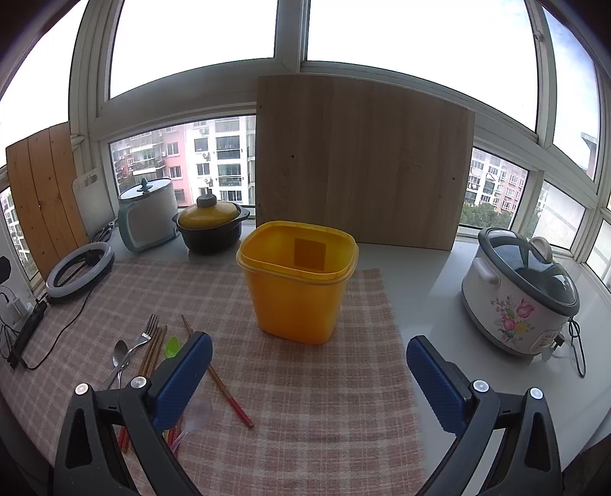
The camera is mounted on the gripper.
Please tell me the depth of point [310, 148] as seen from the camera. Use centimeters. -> 48.9 cm.
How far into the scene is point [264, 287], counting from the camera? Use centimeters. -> 28.0 cm.
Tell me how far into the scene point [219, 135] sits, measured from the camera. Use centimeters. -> 57.3 cm.
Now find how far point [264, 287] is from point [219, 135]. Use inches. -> 21.3 in.
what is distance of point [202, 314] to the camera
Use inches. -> 14.6 in.
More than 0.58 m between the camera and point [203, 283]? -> No.
